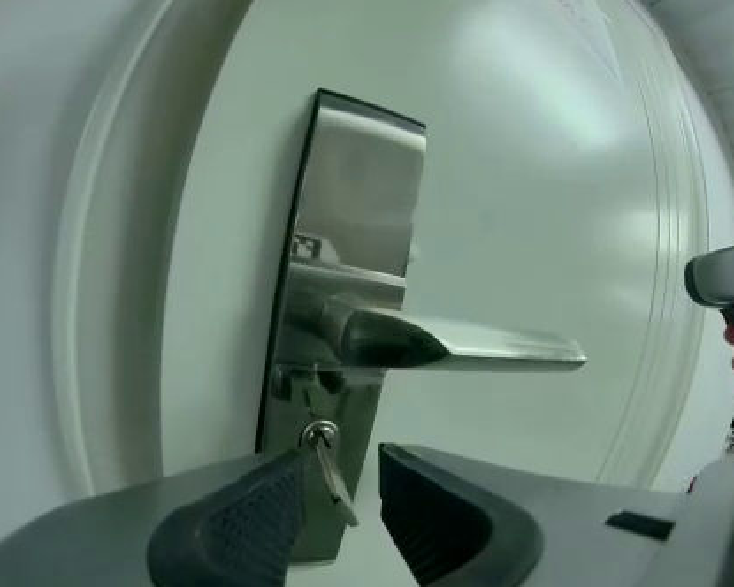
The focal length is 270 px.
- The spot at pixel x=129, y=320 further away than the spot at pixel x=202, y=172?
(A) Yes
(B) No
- A
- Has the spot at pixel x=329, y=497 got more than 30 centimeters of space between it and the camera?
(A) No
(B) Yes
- A
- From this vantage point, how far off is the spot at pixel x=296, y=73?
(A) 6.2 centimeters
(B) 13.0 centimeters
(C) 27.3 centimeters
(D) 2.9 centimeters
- B
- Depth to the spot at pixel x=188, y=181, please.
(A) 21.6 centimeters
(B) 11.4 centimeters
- B
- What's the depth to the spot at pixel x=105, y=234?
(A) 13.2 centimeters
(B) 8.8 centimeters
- A
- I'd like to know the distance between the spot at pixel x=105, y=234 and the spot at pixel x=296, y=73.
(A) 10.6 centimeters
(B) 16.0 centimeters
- B
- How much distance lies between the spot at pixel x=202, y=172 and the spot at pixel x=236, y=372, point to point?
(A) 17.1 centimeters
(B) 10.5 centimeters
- B
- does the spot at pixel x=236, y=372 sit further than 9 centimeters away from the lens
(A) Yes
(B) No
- A
